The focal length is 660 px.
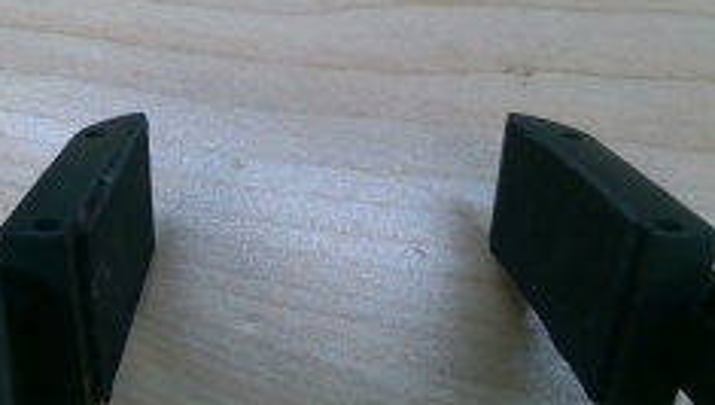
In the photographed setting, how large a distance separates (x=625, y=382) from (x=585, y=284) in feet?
0.033

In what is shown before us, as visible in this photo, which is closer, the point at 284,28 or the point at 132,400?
the point at 132,400

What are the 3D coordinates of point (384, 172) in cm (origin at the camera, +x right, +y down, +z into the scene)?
(0.4, -0.5, 11.3)

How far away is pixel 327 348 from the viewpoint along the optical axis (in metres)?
0.100

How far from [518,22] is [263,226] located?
6.4 centimetres

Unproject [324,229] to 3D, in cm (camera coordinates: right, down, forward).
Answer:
(-0.6, 0.4, 10.7)

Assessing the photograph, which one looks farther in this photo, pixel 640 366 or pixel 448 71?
pixel 448 71

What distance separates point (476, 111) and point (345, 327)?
0.149 ft

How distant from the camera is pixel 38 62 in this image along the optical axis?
0.114 metres

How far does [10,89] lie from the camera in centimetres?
11.1

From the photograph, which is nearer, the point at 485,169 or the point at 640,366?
the point at 640,366

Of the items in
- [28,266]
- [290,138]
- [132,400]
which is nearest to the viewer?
[28,266]

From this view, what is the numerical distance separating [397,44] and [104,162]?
67 mm

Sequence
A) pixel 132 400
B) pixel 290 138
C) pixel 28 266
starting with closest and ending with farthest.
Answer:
pixel 28 266 < pixel 132 400 < pixel 290 138

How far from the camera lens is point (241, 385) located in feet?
0.316

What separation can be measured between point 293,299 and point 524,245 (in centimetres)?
3.5

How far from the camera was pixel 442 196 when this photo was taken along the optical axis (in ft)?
0.368

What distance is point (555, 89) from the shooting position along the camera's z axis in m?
0.124

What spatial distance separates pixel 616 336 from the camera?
0.072m

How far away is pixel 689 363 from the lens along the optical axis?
0.236 feet

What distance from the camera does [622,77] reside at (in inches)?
4.97

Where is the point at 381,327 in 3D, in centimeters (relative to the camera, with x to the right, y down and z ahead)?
(0.3, 1.8, 10.2)
